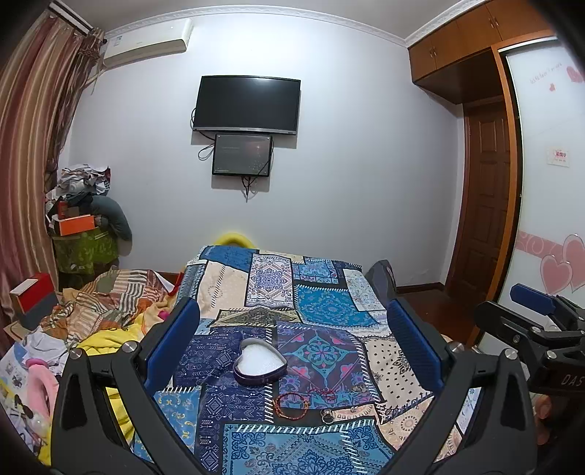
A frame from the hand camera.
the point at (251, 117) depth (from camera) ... 1376mm
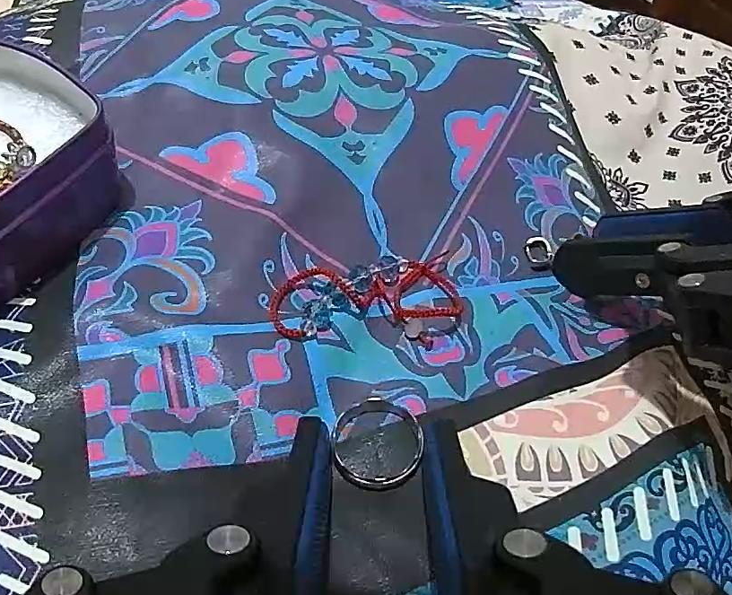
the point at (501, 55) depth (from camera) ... 217mm
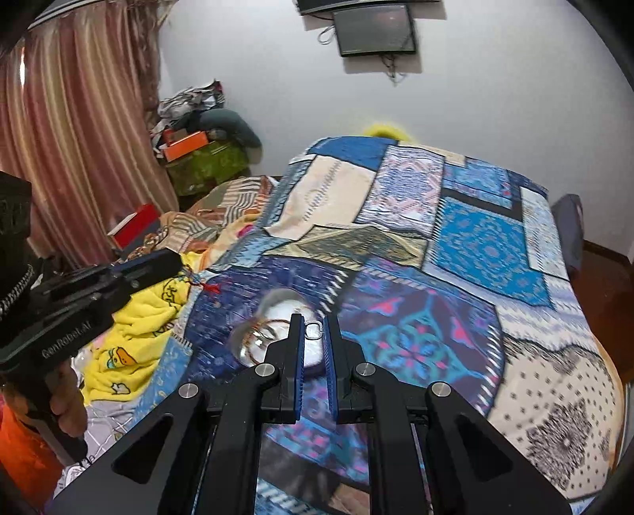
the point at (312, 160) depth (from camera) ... 620mm
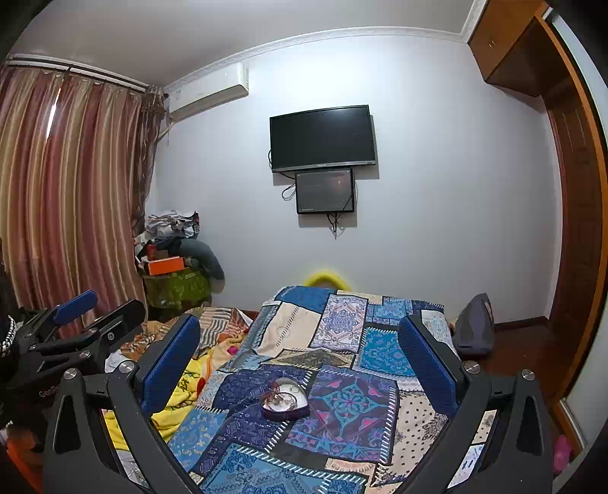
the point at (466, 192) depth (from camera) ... 1290mm
